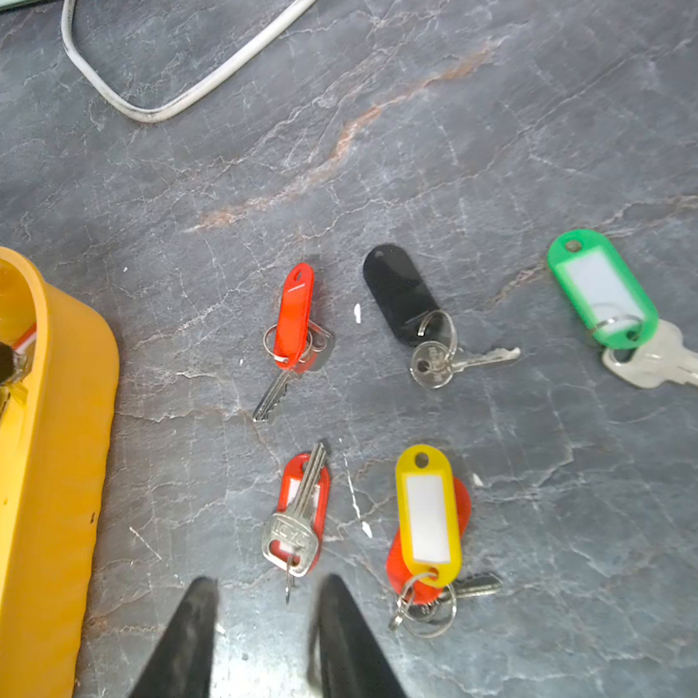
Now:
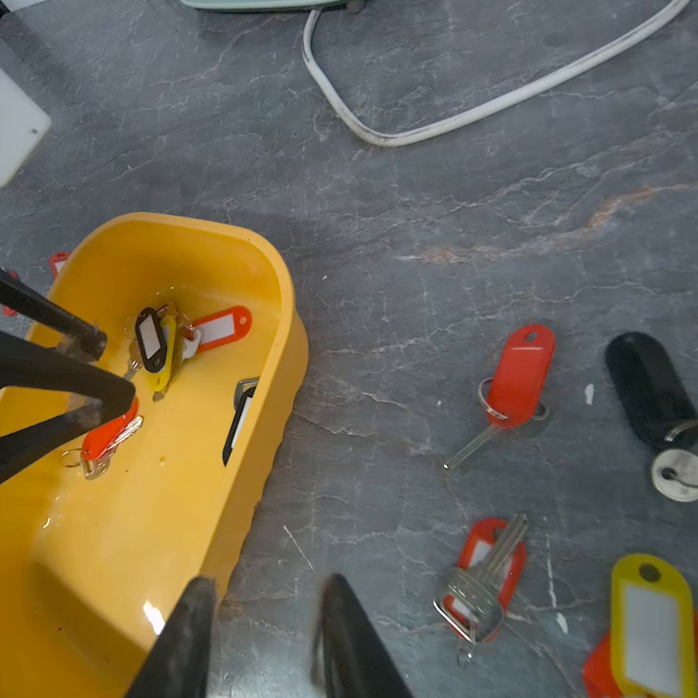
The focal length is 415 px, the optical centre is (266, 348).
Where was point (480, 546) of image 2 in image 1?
[293, 484]
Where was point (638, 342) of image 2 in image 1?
[386, 253]
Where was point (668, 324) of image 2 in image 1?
[408, 229]
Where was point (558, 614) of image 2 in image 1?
[363, 523]
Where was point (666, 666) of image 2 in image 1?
[440, 538]
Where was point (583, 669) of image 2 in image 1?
[386, 565]
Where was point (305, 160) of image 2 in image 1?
[88, 154]
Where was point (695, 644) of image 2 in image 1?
[462, 508]
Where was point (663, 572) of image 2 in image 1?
[430, 455]
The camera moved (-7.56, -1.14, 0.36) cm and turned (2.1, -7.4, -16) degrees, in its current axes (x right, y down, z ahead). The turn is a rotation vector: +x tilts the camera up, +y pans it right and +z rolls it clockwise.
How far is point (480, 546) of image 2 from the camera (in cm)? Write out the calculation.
In image 1: (293, 484)
Lens distortion: small, but non-square pixels can throw off triangulation
Depth ≈ 18.2 cm
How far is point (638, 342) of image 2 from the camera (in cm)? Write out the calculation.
In image 1: (386, 253)
Lens distortion: small
With the camera's turn undone = (386, 253) rotated by (-2.1, 7.4, 16) degrees = (466, 310)
Disparity in x = 466 - 638 = -172 px
Pixels from centre = 466 - 266 = 200 px
Depth = (focal length * move right - pixels from centre * move ahead) / disparity = (415 * (-7.56) - 200 * 0.36) / (-172) = (-3137.4 - 72) / (-172) = -3209.4 / (-172) = 18.7 cm
